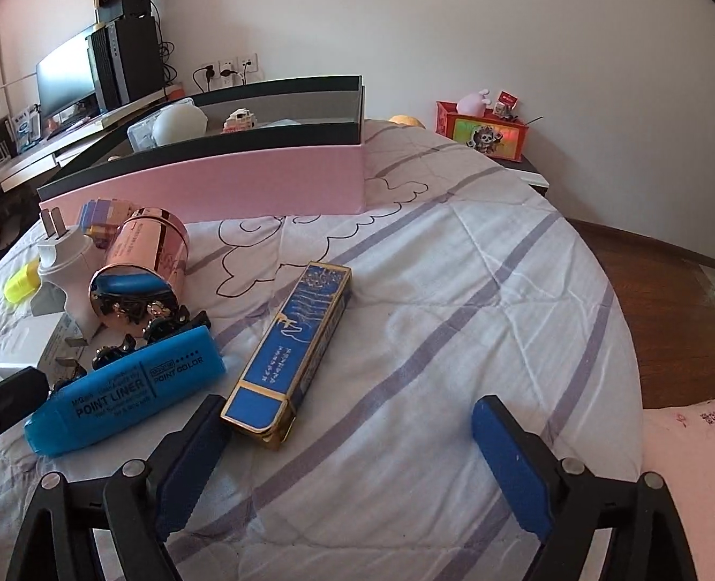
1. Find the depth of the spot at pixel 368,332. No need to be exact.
The depth is 13 cm.
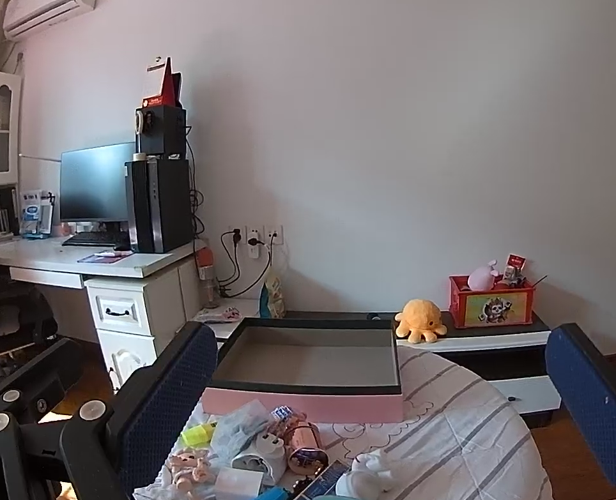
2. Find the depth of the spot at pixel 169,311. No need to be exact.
The depth is 148 cm.
